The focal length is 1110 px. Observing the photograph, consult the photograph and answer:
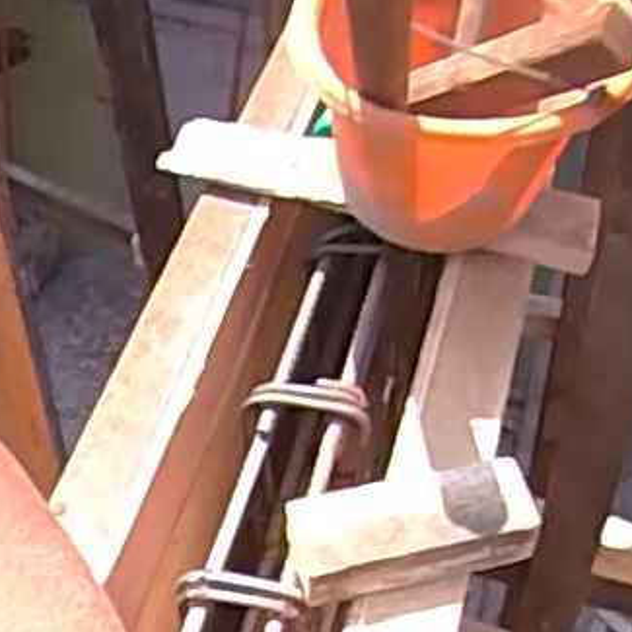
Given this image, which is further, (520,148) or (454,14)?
(454,14)

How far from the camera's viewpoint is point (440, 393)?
0.810m

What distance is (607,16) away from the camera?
2.240 feet

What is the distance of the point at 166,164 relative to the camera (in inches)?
36.70

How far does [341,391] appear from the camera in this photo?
830 millimetres

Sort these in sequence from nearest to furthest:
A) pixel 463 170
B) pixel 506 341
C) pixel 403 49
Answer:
pixel 403 49 < pixel 463 170 < pixel 506 341

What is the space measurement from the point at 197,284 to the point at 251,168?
0.438 ft

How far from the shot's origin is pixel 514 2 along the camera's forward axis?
0.878 metres

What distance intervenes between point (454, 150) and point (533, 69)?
0.232 ft

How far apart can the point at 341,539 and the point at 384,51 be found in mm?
297

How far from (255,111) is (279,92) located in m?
0.030

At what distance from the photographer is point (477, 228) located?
33.50 inches

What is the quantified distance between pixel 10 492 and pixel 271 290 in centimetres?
67.1

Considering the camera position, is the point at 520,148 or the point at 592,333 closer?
the point at 520,148

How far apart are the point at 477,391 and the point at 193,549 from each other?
0.244 m

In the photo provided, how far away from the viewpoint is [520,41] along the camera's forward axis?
2.419 ft

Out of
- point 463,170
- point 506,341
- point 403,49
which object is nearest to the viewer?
point 403,49

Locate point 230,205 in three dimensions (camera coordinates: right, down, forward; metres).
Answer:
(-0.069, -0.090, 0.904)

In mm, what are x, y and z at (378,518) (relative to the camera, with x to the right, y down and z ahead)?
(38, 124, 680)

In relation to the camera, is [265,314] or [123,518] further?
[265,314]

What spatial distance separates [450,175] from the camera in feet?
2.534

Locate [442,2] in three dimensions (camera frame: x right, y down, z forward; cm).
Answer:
(10.0, -24.8, 90.2)

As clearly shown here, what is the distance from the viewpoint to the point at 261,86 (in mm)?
1045
